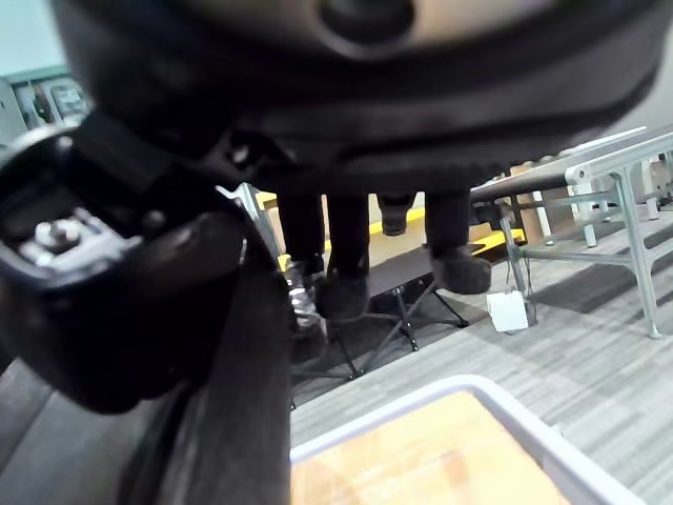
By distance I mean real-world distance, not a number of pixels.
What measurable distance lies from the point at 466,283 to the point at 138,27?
11.0 cm

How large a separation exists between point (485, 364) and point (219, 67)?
1404 mm

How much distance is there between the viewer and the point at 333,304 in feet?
0.36

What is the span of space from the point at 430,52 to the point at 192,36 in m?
0.03

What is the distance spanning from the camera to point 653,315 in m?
1.12

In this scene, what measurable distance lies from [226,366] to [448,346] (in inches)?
59.95

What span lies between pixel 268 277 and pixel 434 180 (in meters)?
0.04

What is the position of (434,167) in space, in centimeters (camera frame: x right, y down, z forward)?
(1.8, -1.8, 6.4)

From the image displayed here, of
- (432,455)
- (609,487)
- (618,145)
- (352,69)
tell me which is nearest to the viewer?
(352,69)

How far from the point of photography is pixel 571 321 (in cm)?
133.3

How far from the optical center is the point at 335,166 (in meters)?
0.06

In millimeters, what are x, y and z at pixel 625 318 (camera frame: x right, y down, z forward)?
(1103, 234, 1241)

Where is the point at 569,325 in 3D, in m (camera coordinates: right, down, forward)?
(0.929, 0.277, 1.311)

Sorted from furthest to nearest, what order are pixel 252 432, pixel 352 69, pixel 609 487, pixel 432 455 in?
1. pixel 432 455
2. pixel 609 487
3. pixel 252 432
4. pixel 352 69

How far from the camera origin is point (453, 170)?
66mm

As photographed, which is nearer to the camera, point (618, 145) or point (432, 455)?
point (432, 455)

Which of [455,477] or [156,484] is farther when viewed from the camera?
[455,477]

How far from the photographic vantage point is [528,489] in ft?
0.72

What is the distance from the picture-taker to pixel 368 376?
1.42 metres

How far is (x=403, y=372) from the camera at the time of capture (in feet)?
4.47

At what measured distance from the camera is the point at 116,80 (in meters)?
0.05

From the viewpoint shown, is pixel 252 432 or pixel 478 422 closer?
pixel 252 432

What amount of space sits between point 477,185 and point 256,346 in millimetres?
63
